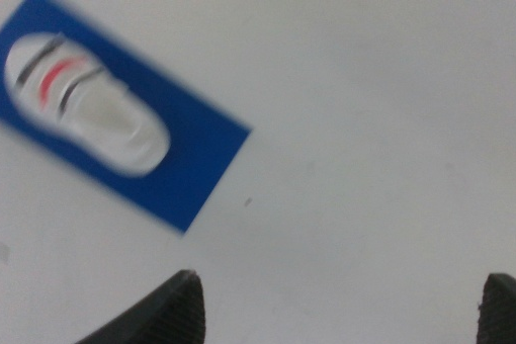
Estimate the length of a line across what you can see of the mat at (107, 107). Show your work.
Real size ~ 9.8 cm
Opposite edges: (71, 163), (138, 60)
Apparent size = sqrt((138 - 71)**2 + (163 - 60)**2) = 123 px
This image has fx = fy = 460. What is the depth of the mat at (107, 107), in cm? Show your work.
Distance from the camera = focal length * real size / apparent size = 460 * 9.8 / 123 = 36.7 cm
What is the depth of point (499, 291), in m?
0.108
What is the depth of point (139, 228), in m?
0.350
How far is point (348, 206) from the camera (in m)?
0.391
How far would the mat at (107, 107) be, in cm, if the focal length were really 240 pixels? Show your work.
Distance from the camera = focal length * real size / apparent size = 240 * 9.8 / 123 = 19.1 cm
